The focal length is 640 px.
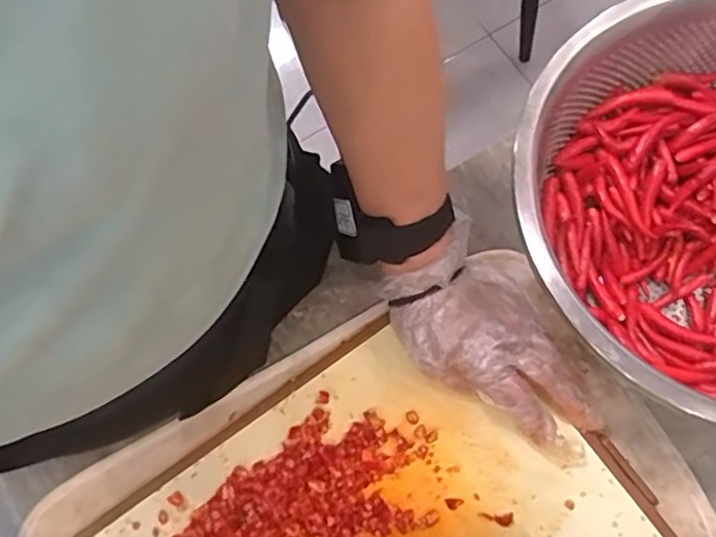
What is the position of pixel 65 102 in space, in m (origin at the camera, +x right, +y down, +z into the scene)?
(-0.067, -0.039, 0.155)

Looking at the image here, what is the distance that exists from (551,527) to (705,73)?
0.343 m

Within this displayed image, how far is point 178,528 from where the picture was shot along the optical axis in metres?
0.440

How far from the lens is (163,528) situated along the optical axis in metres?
0.441

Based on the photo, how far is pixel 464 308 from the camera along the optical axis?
1.346 ft

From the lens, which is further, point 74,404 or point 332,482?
point 332,482

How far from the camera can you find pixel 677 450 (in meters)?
0.425

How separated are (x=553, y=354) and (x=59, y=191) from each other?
33.3cm

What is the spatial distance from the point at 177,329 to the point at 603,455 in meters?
0.281

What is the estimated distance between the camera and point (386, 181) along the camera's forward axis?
1.159 ft

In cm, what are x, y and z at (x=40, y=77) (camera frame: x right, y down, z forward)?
(-7.1, -4.3, 15.1)

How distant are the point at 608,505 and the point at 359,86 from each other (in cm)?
30.4

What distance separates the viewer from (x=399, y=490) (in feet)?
1.403

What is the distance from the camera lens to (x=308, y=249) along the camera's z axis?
0.455m

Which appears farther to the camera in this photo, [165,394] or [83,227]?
[165,394]

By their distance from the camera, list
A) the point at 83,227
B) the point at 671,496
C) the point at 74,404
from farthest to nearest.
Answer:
the point at 671,496, the point at 74,404, the point at 83,227

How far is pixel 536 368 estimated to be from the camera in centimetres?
40.8

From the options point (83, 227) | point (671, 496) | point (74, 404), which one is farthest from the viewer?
point (671, 496)

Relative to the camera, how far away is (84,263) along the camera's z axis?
210 mm

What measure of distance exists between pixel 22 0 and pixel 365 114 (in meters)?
0.199

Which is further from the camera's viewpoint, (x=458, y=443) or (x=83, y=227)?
(x=458, y=443)

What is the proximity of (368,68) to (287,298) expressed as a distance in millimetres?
189

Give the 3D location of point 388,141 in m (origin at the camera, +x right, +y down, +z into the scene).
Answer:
(0.017, -0.067, 0.335)
